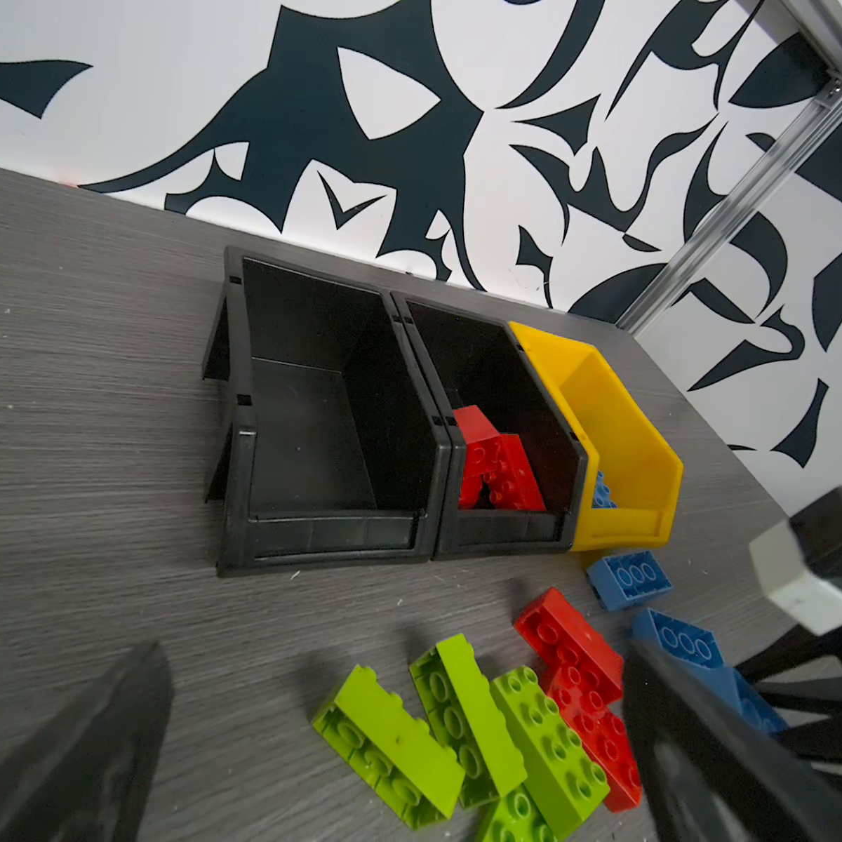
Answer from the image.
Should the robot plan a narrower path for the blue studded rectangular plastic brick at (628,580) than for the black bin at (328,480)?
yes
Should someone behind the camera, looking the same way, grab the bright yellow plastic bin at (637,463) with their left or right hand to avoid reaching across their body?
right
